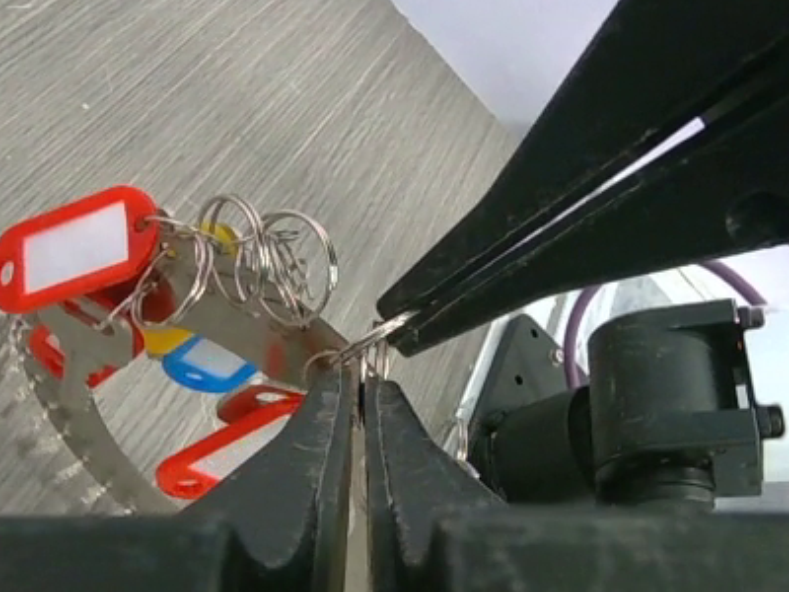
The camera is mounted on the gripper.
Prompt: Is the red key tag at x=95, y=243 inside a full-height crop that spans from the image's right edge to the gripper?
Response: No

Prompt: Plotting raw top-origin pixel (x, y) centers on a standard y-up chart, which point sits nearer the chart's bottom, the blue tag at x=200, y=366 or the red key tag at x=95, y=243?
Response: The red key tag

